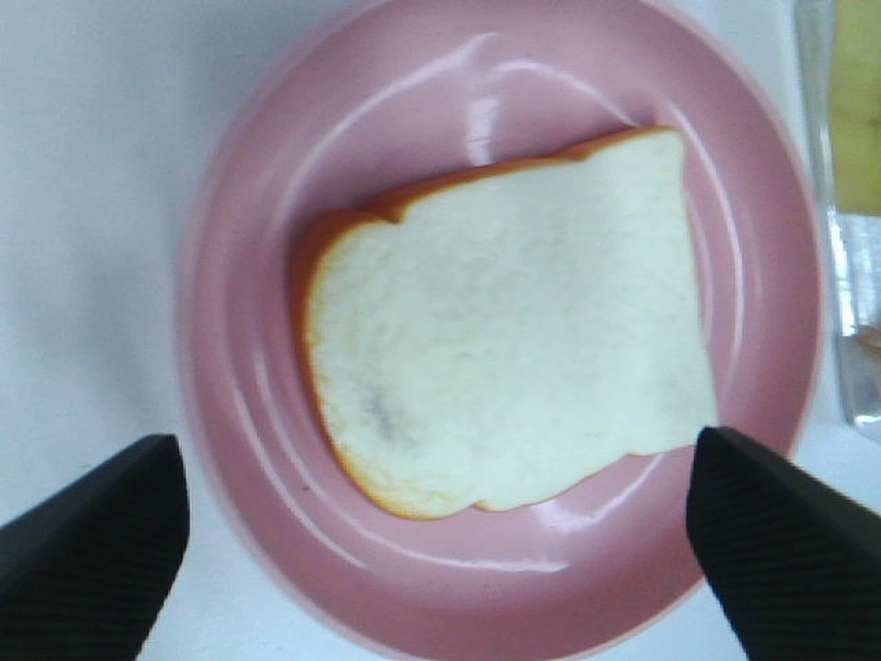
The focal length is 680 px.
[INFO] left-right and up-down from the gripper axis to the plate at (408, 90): Left: 0.007m and up: 0.060m.
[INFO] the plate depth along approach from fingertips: 0.103m.
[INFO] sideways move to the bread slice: Right: 0.020m.
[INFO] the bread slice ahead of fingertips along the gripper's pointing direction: 0.080m.
